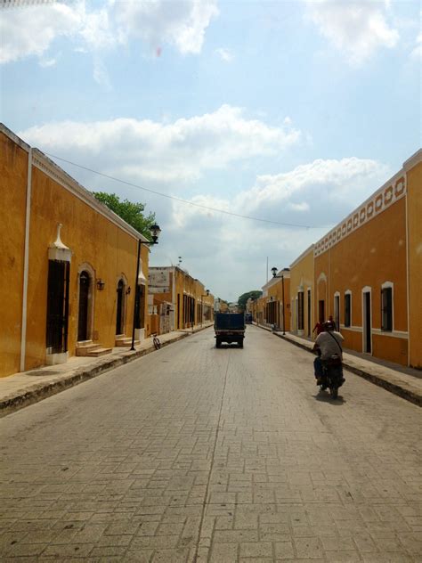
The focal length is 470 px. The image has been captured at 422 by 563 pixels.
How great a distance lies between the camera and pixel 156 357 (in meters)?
18.2

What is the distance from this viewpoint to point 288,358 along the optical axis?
1786 cm

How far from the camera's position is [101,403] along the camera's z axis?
340 inches

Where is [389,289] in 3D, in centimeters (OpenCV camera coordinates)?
(592, 28, 1570)

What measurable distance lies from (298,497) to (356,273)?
1667cm

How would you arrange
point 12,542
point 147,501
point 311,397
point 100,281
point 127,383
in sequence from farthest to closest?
point 100,281 > point 127,383 > point 311,397 > point 147,501 > point 12,542

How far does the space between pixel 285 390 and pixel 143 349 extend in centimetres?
1111

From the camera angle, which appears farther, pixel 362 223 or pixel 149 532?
pixel 362 223

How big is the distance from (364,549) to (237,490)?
1.33 m

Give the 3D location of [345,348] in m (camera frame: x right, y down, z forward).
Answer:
(6.04, 3.01, 21.20)

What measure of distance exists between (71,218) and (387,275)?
10387 mm

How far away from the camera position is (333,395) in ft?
30.6

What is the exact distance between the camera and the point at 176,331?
4006cm

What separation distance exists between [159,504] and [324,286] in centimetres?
2421

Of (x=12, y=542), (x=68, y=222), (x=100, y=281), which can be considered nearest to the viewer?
(x=12, y=542)

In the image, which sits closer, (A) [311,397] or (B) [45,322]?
(A) [311,397]

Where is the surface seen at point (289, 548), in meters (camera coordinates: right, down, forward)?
(0.53, 1.80, 3.19)

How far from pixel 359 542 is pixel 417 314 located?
10.8 meters

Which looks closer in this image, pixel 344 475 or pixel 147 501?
pixel 147 501

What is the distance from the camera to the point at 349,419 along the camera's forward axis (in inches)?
291

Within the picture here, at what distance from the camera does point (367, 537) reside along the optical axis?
11.0ft

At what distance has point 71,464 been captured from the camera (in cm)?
507

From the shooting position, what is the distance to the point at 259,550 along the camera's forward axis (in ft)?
10.4
